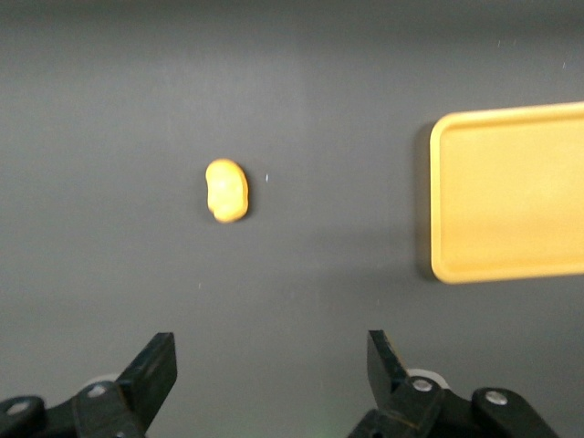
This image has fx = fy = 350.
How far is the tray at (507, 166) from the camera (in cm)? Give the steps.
True span: about 26.7 cm
Opposite edges: (507, 109), (507, 278)
Apparent span = 278 - 109 = 169 px
Distance from the camera = focal length * true span / apparent span = 350 * 26.7 / 169 = 55.3 cm
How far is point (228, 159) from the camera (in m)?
0.567
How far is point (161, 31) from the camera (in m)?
0.531
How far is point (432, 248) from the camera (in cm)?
56.1
